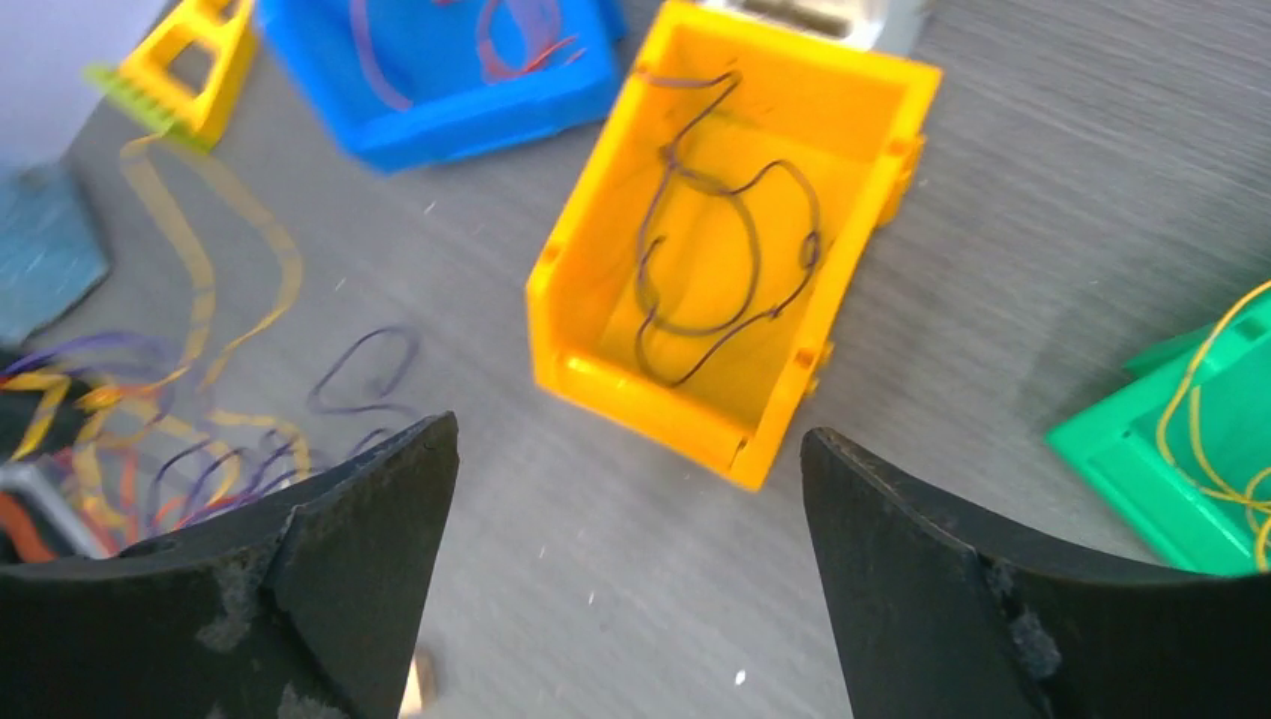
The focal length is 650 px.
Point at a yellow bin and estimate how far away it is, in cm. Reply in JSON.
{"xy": [823, 108], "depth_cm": 29.0}
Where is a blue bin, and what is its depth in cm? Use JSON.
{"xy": [469, 116], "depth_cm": 32.5}
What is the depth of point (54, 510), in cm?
42.3
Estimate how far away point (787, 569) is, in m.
0.306
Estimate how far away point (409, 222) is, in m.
0.388
